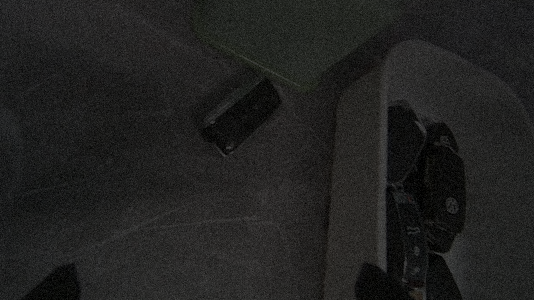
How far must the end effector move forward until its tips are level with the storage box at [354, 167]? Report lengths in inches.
Looks like 4.3 in.
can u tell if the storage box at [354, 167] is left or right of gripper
Easy: right.
